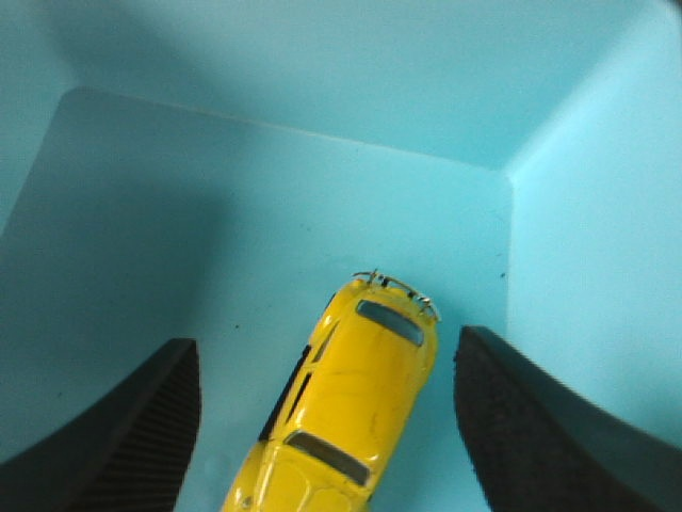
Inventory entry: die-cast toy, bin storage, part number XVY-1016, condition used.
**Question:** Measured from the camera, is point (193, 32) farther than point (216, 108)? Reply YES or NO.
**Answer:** NO

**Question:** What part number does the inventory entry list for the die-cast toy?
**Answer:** XVY-1016

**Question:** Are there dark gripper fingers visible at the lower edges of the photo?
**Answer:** Yes, on both sides

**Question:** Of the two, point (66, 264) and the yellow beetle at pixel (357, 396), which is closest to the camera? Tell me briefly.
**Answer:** The yellow beetle at pixel (357, 396), I think.

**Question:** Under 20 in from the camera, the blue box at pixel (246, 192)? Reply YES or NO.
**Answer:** YES

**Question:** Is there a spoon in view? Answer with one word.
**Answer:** No

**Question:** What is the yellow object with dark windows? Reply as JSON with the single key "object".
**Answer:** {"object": "toy car"}

